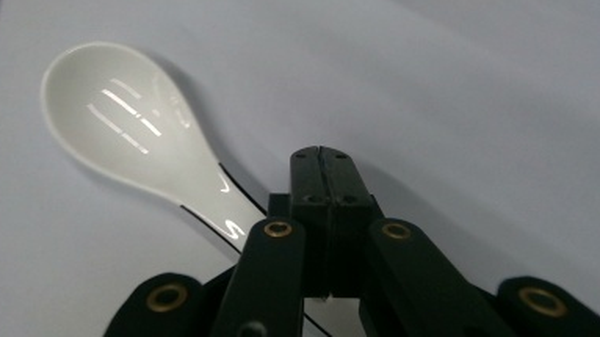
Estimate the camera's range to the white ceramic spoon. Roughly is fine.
~11 centimeters
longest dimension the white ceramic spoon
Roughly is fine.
~8 centimeters
